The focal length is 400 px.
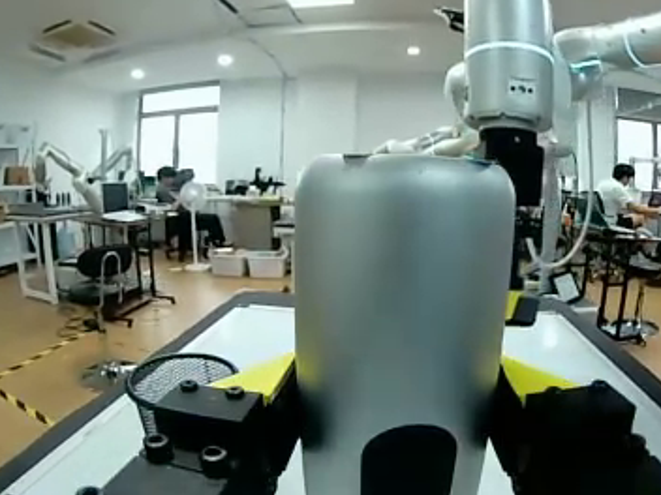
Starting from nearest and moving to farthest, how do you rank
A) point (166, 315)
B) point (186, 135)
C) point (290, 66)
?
point (166, 315) < point (290, 66) < point (186, 135)

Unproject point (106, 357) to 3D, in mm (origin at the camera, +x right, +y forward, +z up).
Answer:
(-1359, 2040, -663)

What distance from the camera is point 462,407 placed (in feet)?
0.277

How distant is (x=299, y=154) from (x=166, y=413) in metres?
5.513

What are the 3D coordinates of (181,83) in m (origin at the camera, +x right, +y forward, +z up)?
(-2.433, 5.559, 2.484)

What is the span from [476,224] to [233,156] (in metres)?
5.896

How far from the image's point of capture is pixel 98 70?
4.306 metres

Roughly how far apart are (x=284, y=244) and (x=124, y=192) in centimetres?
199.6

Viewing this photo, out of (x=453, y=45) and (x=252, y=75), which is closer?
(x=453, y=45)

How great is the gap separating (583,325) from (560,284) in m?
1.732

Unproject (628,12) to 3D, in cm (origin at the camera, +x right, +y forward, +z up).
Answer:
(260.3, 234.7, 212.9)

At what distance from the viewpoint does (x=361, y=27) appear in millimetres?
3559

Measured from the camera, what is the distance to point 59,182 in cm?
415.9

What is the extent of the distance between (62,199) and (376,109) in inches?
158.86

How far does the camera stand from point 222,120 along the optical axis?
5586 millimetres

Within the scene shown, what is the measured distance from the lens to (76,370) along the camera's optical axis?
1849 millimetres

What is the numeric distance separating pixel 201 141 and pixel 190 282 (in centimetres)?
277.6

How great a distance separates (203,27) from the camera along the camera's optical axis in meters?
3.603

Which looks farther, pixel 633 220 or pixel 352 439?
pixel 633 220

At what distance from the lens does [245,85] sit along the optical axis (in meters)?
5.440

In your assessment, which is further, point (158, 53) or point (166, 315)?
point (158, 53)

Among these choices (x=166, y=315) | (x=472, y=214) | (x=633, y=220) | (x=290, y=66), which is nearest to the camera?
(x=472, y=214)

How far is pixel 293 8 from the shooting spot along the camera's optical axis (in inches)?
129.07
